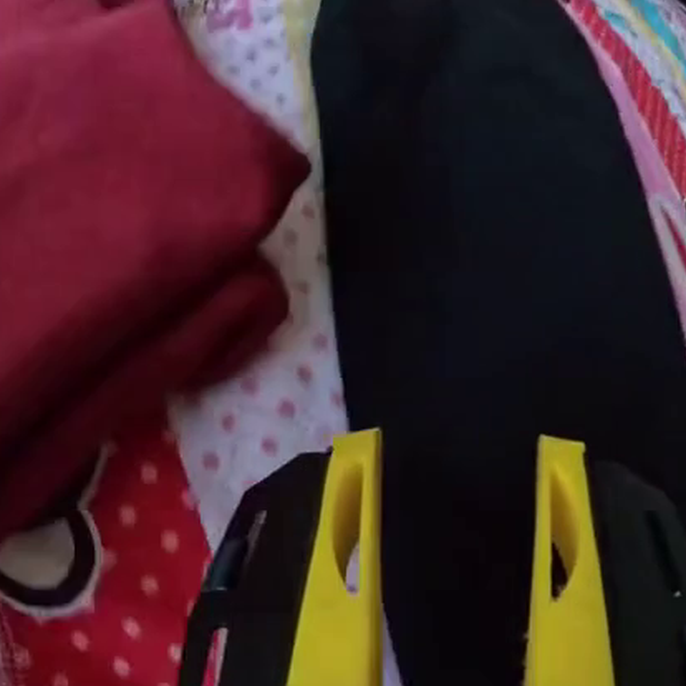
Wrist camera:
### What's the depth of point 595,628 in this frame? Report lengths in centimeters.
5.8 centimeters

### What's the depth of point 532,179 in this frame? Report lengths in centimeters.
32.7 centimeters

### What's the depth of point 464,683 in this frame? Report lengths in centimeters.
18.3 centimeters

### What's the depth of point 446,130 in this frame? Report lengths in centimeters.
31.8 centimeters

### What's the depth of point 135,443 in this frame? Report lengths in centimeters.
19.4 centimeters

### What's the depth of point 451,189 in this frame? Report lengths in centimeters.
29.7 centimeters

